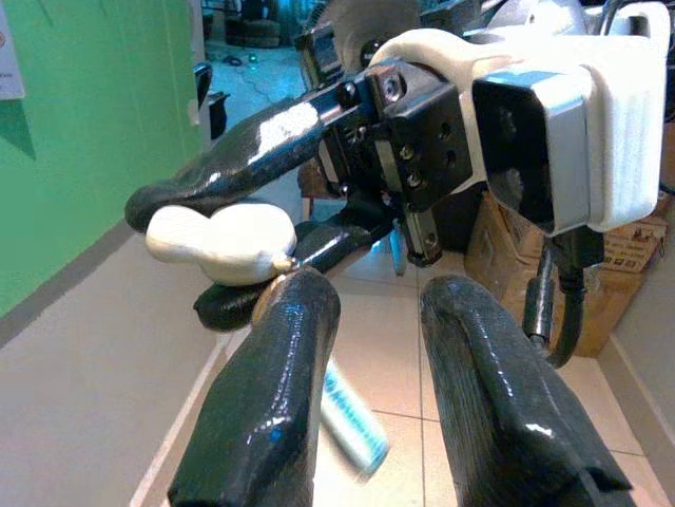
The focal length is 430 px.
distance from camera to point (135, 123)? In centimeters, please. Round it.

58 centimeters or so.

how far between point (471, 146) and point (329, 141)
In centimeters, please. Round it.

Somewhere around 5 centimeters.

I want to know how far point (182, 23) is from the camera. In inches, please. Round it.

The camera is 27 inches from point (182, 23).

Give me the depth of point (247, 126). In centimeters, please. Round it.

I'd estimate 12 centimeters.

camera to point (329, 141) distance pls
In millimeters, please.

It's 143 millimeters away.

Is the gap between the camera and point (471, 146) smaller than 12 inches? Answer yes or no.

yes

